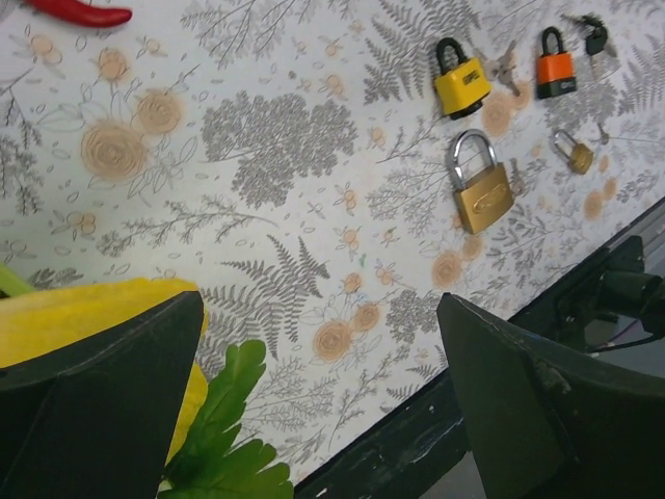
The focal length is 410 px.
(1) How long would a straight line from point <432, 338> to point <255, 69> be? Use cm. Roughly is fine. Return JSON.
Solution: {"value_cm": 32}
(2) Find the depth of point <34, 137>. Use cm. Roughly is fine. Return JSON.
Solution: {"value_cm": 25}
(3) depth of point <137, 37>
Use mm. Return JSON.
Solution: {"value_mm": 268}
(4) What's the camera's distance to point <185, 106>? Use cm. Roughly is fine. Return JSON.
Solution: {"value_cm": 29}
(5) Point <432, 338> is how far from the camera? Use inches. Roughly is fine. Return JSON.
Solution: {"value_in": 17}
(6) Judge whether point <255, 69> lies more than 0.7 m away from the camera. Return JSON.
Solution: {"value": false}
